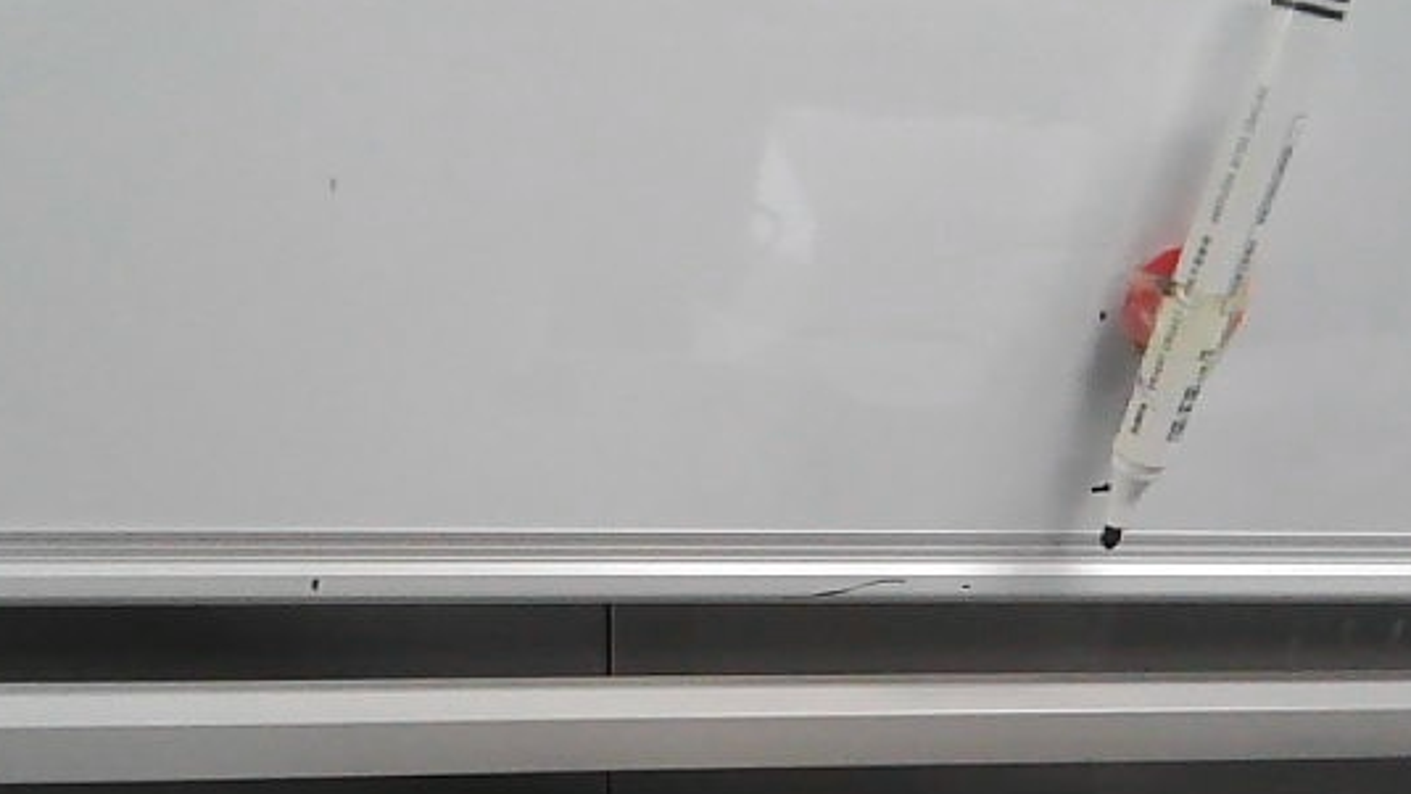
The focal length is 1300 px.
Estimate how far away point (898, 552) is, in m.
0.339
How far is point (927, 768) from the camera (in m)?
0.382
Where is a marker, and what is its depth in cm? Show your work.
Pixel: (1203, 304)
Endpoints: (1186, 244), (1248, 267)
Size in the image = √((1248 - 1186)² + (267 - 244)²) = 66 px
Physical size ≈ 1.4 cm
Depth = focal length · physical size / size in the image = 1300 · 1.4 / 66 = 27.6 cm
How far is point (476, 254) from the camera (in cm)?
28.8
